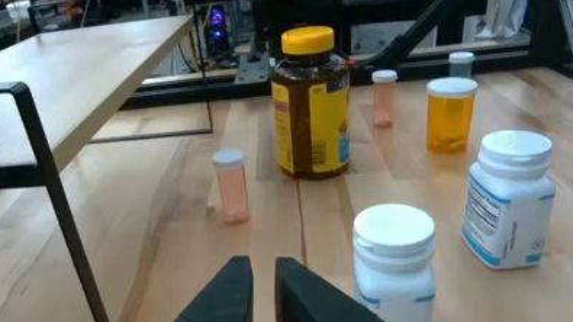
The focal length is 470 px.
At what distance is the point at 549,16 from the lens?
2.277ft

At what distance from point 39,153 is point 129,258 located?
7.98 inches

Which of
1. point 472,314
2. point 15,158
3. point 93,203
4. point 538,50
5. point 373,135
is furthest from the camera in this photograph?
point 538,50

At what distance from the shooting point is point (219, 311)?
0.241 feet

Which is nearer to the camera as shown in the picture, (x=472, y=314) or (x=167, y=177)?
(x=472, y=314)

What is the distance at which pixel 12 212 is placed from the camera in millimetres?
456

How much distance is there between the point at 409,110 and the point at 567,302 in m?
0.305

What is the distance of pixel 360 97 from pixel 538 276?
343 mm

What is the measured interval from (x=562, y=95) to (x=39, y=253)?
0.591 meters

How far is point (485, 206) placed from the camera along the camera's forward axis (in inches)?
13.17

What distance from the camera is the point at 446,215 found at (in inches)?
15.77

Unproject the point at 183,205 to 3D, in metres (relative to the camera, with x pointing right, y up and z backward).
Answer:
(-0.098, -0.042, -0.434)

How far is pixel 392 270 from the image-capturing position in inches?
9.82

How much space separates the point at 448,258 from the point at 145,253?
0.770 feet

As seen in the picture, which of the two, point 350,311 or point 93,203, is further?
point 93,203

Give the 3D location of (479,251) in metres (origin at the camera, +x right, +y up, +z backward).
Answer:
(0.135, -0.065, -0.351)

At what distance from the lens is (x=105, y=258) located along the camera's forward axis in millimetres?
369

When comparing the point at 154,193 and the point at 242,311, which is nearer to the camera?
the point at 242,311

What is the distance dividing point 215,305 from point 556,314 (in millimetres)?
297

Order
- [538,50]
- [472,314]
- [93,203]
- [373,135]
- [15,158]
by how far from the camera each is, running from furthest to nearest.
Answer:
[538,50] → [373,135] → [93,203] → [472,314] → [15,158]

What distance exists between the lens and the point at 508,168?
1.044 feet

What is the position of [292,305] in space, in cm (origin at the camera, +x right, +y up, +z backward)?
(0.1, -2.6, -8.3)

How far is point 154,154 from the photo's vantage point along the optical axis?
0.532 m
